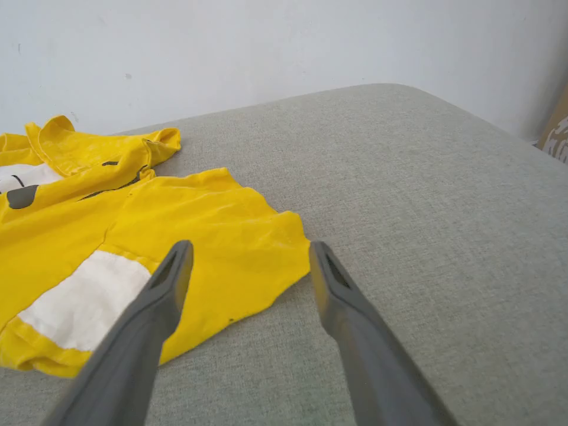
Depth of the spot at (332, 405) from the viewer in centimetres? Somewhere near 13.4 cm.
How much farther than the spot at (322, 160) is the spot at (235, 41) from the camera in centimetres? 22.0 cm.
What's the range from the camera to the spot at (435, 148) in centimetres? The depth is 27.8 cm.
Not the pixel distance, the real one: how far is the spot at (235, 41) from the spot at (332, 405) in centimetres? Estimated: 52.6 cm.
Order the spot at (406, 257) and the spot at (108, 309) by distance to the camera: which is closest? The spot at (108, 309) sits closer.
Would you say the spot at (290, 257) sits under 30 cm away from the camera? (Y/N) Y
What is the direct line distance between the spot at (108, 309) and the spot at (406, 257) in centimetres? Somewhere around 17.3 cm.
